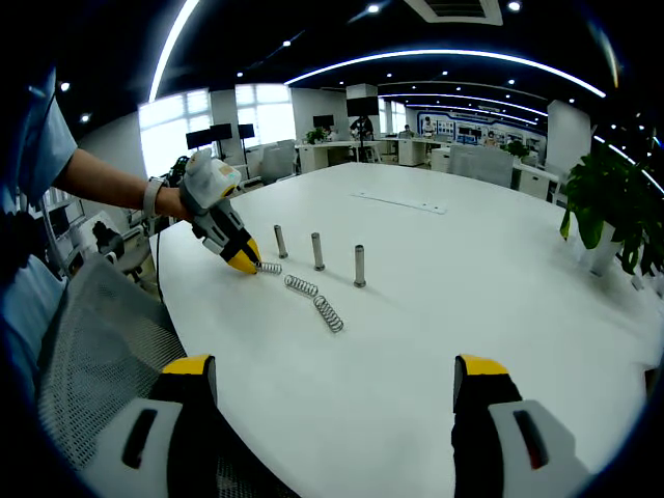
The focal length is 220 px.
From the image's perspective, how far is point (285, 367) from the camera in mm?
197

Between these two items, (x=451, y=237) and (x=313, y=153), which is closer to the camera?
(x=451, y=237)

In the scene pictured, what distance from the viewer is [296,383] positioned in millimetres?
181

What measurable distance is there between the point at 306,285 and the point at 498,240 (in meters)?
0.41

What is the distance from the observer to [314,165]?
3867 millimetres

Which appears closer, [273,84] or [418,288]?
[418,288]

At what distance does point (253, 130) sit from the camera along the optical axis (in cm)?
408.5

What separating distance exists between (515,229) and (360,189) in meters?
0.51

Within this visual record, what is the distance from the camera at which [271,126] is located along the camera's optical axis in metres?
4.53

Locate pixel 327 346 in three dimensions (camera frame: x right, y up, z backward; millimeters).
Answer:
(-10, -97, -219)

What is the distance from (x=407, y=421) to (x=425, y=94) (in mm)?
7750

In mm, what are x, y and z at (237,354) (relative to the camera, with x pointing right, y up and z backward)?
(-112, -111, -210)

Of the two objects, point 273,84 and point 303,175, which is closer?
point 303,175

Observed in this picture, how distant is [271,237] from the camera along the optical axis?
1.494 ft

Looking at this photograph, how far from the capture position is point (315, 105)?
16.979 feet

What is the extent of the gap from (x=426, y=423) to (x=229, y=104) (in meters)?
5.55

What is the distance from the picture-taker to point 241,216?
601 millimetres

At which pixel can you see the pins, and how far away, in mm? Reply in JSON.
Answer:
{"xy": [317, 251], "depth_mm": 324}
